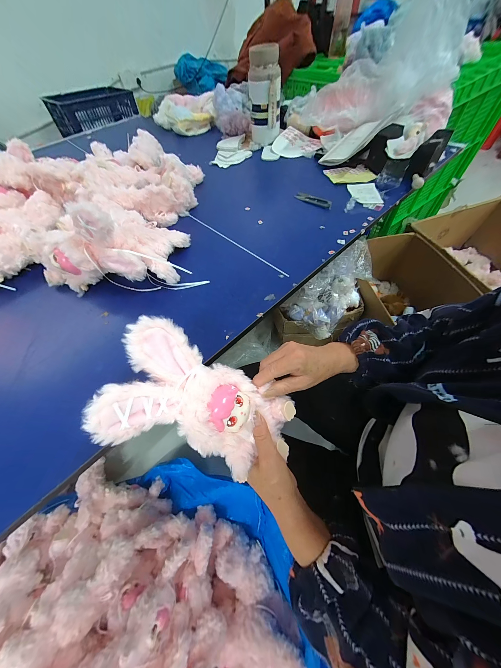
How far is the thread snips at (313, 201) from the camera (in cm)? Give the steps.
Opposite edges: (295, 195), (331, 206)
Real span: about 9.3 cm
Span in the image = sqrt((331 - 295)^2 + (206 - 195)^2) = 38 px
Focal length: about 220 px
Distance from the camera = focal length * real span / span in the image = 220 * 9.3 / 38 = 53.8 cm
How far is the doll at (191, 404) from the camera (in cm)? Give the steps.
Opposite edges: (88, 401), (287, 456)
Real span: about 26.0 cm
Span in the image = sqrt((287 - 88)^2 + (456 - 401)^2) = 206 px
Distance from the camera = focal length * real span / span in the image = 220 * 26.0 / 206 = 27.8 cm
